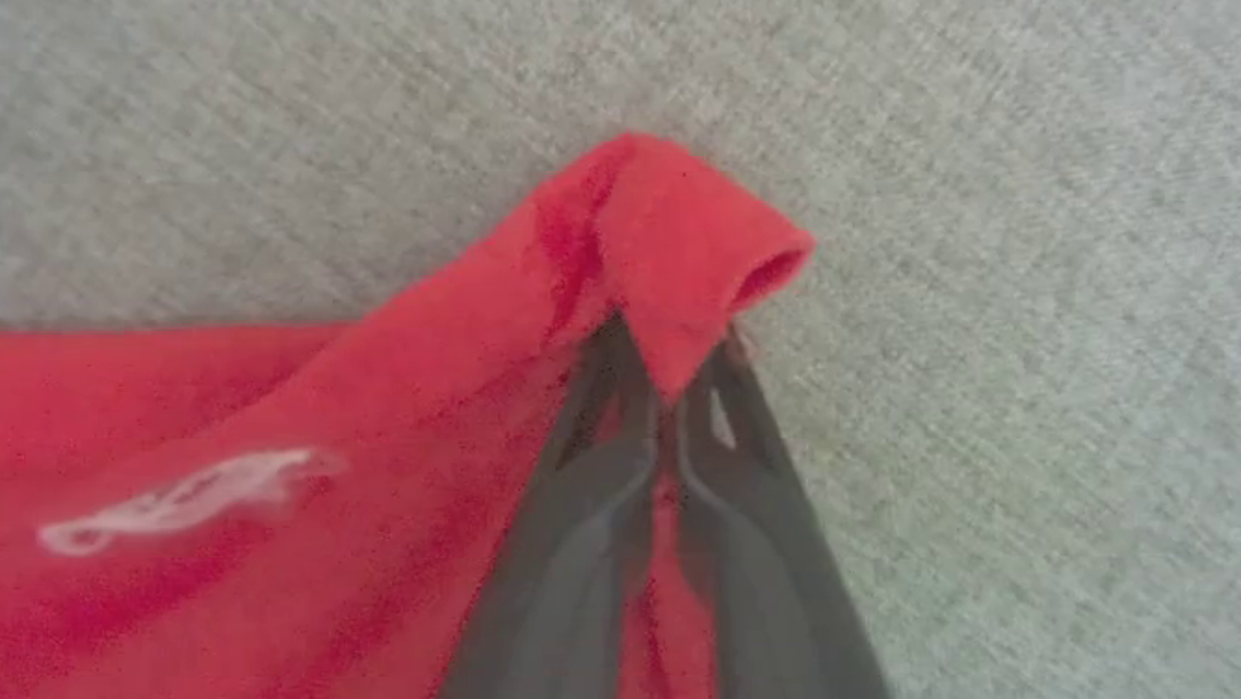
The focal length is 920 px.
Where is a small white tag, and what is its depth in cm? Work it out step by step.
Pixel: (184, 495)
Opposite edges: (41, 541), (334, 459)
Apparent size = √((334 − 41)² + (541 − 459)²) = 304 px
Physical size ≈ 3.1 cm
Depth = focal length × physical size ÷ apparent size = 920 × 3.1 ÷ 304 = 9.4 cm
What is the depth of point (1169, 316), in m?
0.12
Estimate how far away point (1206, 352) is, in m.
0.12
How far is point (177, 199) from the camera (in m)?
0.10
